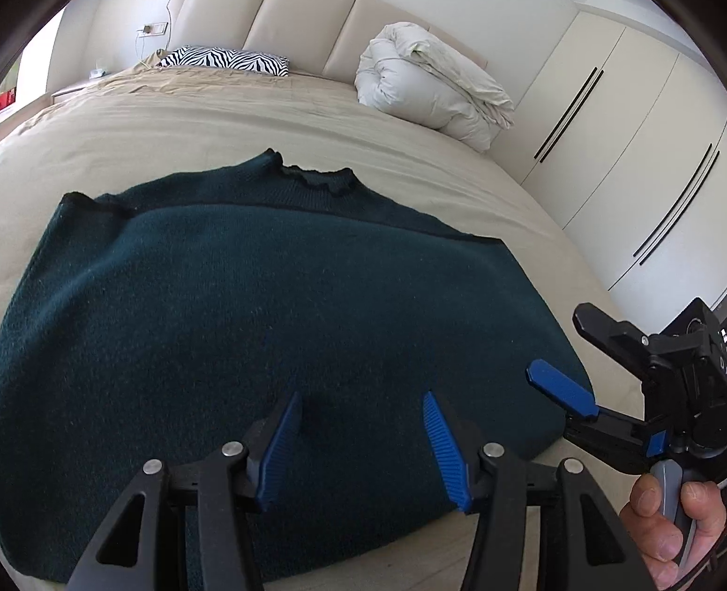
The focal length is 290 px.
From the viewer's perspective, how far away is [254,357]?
130 millimetres

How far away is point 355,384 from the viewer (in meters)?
0.14

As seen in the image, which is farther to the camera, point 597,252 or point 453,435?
point 597,252

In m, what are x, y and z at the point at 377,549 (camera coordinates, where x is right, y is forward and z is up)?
(0.007, 0.096, -0.120)

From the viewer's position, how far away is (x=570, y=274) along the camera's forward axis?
54.7cm

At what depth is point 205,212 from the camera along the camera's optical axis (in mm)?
174

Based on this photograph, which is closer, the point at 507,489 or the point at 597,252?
the point at 507,489

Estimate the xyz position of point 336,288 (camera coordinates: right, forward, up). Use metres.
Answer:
(-0.016, 0.177, 0.004)

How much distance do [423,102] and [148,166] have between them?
1.04 meters

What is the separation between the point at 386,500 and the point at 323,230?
0.18 metres

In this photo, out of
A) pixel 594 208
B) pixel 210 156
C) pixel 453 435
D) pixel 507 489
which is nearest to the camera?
pixel 507 489

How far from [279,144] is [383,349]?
1.136ft

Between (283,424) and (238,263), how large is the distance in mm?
106

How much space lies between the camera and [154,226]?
0.495 feet

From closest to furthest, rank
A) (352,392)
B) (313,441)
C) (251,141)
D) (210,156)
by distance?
(313,441)
(352,392)
(210,156)
(251,141)

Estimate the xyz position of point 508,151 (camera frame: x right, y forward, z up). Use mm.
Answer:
(1077, 1754, 1096)

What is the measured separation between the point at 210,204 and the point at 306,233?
7.8 cm

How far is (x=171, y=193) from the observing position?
18.2 centimetres

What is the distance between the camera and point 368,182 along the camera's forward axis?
1.212ft

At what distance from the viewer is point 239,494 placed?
5.4 centimetres

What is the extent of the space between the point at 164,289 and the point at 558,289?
0.55m

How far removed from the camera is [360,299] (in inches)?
7.03

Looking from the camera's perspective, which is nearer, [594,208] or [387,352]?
[387,352]
